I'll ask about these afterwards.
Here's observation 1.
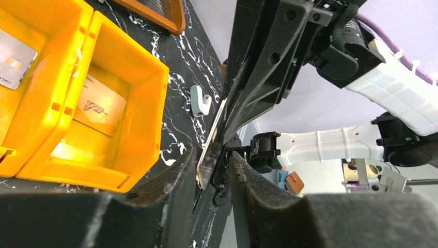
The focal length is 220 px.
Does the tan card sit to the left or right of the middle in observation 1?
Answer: Left.
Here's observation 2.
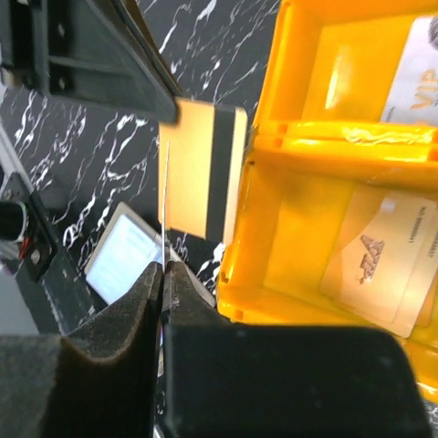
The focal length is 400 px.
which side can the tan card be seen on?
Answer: Right.
